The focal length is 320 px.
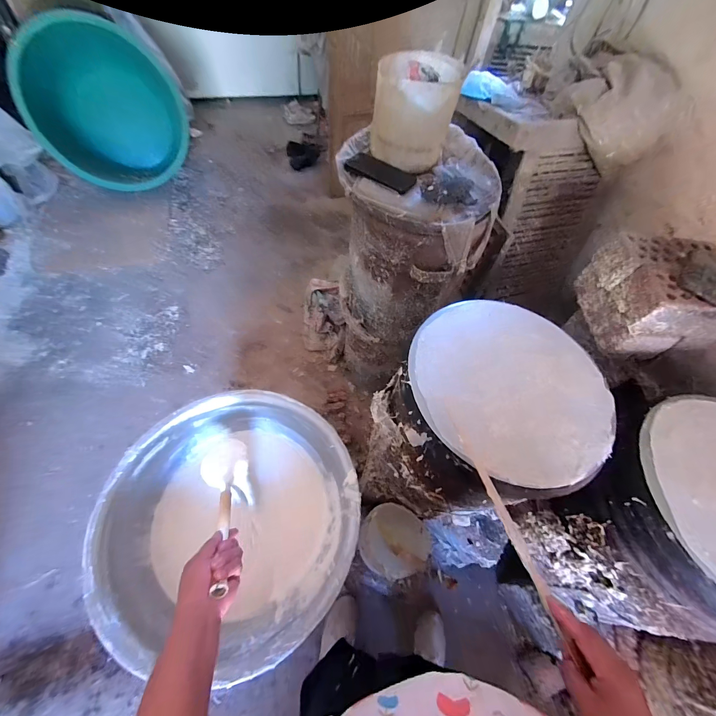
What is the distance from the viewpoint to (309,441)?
32.05 inches

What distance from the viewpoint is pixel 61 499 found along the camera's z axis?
120.1 centimetres

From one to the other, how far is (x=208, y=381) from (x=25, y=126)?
1736 mm

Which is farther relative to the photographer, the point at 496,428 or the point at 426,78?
the point at 426,78

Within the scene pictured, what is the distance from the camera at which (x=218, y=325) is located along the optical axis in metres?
1.64

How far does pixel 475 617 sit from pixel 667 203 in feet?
4.76

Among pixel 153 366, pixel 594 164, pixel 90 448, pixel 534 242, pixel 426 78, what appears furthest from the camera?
pixel 153 366

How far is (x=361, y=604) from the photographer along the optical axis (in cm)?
104.0

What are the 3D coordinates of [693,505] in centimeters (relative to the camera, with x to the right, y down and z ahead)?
(51.7, 22.8, 48.8)

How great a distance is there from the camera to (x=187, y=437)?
30.87 inches

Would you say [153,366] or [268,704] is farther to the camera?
[153,366]

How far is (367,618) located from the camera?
3.359ft

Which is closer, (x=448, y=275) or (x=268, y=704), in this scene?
(x=448, y=275)

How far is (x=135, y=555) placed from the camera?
2.179 ft

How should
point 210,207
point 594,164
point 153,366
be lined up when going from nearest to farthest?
point 594,164 → point 153,366 → point 210,207

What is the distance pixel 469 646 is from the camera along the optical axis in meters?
1.04

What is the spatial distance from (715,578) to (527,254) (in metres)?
0.99

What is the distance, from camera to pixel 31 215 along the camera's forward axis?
1.81m

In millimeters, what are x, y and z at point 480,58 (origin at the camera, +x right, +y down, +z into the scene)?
(731, -1792, 1897)

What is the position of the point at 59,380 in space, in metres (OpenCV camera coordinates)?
(-1.304, 0.097, 1.385)

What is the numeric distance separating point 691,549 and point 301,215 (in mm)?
2211

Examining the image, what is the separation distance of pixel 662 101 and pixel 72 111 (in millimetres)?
2651

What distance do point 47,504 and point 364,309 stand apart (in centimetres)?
138.4
